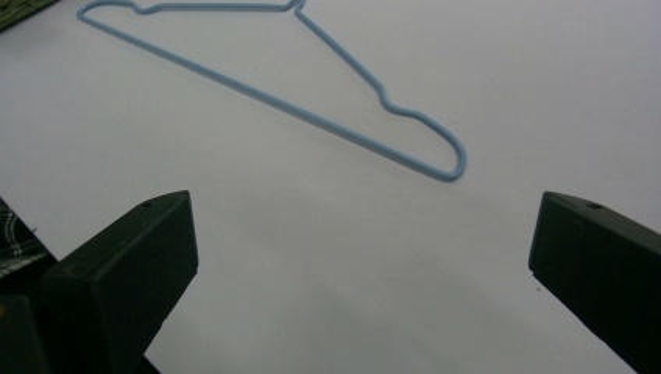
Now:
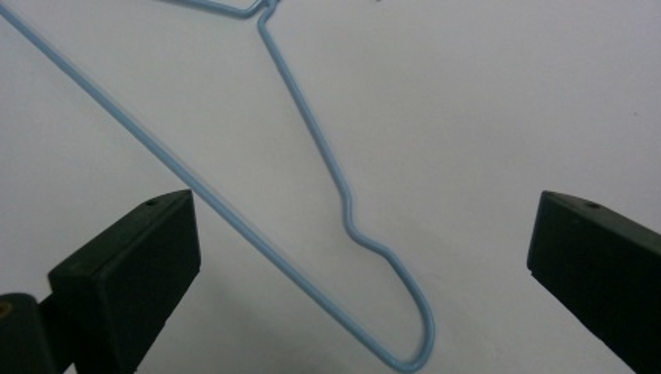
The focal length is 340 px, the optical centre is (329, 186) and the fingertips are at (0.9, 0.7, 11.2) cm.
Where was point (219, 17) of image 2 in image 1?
[266, 13]
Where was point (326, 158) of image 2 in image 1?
[360, 70]
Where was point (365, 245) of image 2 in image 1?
[400, 113]
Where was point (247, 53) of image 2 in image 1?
[290, 28]
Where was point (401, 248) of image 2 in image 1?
[427, 111]
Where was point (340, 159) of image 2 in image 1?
[370, 70]
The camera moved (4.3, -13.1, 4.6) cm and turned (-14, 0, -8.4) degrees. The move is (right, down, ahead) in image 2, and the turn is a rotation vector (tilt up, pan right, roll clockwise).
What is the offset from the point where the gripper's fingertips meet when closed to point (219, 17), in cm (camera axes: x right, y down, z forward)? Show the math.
Match in image 1: (266, 13)
Lens distortion: small
Without the rotation = (266, 13) rotated by (14, 0, 8.4) degrees = (292, -118)
Shift in y = -118 − 17 = -135 px
Pixels from centre = -118 − 186 = -304 px
Depth = (focal length × move down − pixels from centre × move ahead) ÷ shift = (340 × (-13.1) − (-304) × 4.6) ÷ (-135) = (-4454 − (-1398.4)) ÷ (-135) = -3055.6 ÷ (-135) = 22.6 cm
Right of the camera = (x − centre x) × depth ÷ focal length = (219 − 329) × 22.6 ÷ 340 = -7.3 cm
Down from the camera = (y − centre y) × depth ÷ focal length = (17 − 186) × 22.6 ÷ 340 = -11.2 cm
From the fingertips = (right, down, depth) − fingertips = (-7.3, -11.2, 22.6) − (0.9, 0.7, 11.2) = (-8.2, -11.9, 11.4) cm
Between the fingers? no
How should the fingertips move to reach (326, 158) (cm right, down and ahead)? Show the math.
Match in image 1: (360, 70)
Lens distortion: small
Without the rotation = (360, 70) rotated by (14, 0, 8.4) degrees = (389, -26)
Shift in y = -26 − 158 = -184 px
Pixels from centre = -26 − 186 = -212 px
Depth = (focal length × move down − pixels from centre × move ahead) ÷ shift = (340 × (-13.1) − (-212) × 4.6) ÷ (-184) = (-4454 − (-975.2)) ÷ (-184) = -3478.8 ÷ (-184) = 18.9 cm
Right of the camera = (x − centre x) × depth ÷ focal length = (326 − 329) × 18.9 ÷ 340 = -0.2 cm
Down from the camera = (y − centre y) × depth ÷ focal length = (158 − 186) × 18.9 ÷ 340 = -1.6 cm
From the fingertips = (right, down, depth) − fingertips = (-0.2, -1.6, 18.9) − (0.9, 0.7, 11.2) = (-1.1, -2.3, 7.7) cm
Between the fingers? no
